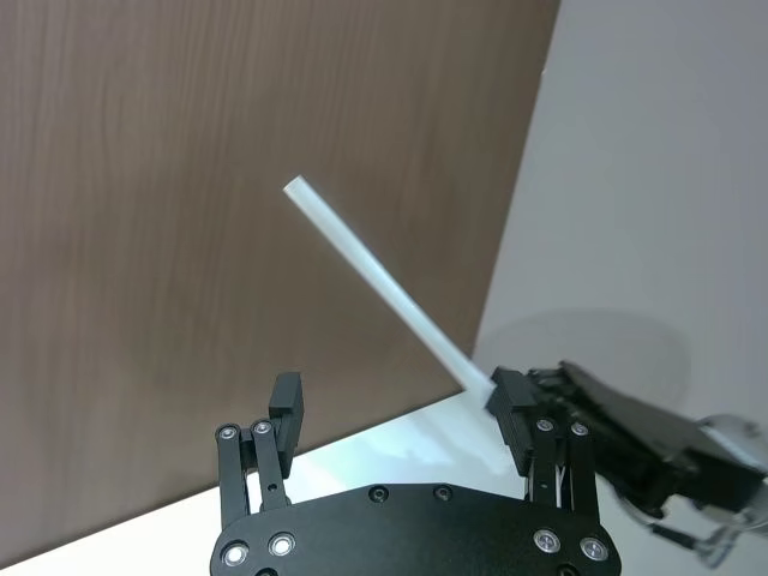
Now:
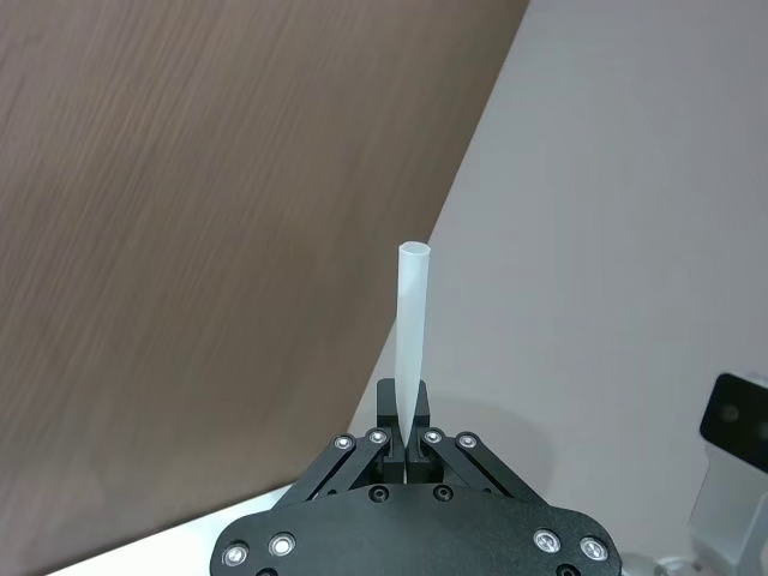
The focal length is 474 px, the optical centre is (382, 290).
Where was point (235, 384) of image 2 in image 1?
[351, 319]
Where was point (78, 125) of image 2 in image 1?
[169, 120]
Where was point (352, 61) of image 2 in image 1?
out of view
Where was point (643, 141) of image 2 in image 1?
out of view
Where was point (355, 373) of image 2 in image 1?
[468, 299]
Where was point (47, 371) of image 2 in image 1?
[196, 322]
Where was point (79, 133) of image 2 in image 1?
[172, 126]
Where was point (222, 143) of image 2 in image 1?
[289, 105]
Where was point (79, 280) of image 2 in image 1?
[201, 246]
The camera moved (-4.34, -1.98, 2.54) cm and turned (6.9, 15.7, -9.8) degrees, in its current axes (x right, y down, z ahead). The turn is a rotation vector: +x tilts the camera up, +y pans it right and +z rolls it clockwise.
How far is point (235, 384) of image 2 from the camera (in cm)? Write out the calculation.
Same point in image 1: (351, 319)
Lens distortion: small
Without the rotation = (351, 319) rotated by (-6.9, -15.7, 9.8) degrees = (204, 363)
Shift in x = 204 - 235 = -31 px
Pixels from centre = 204 - 382 = -178 px
Depth = (focal length · move right - pixels from centre · move ahead) / shift = (474 · (-4.34) - (-178) · 2.54) / (-31) = (-2057.16 - (-452.12)) / (-31) = -1605.04 / (-31) = 51.8 cm
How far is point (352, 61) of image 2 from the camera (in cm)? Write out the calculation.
Same point in image 1: out of view, so can't triangulate
Depth by eye ≈ 47.9 cm
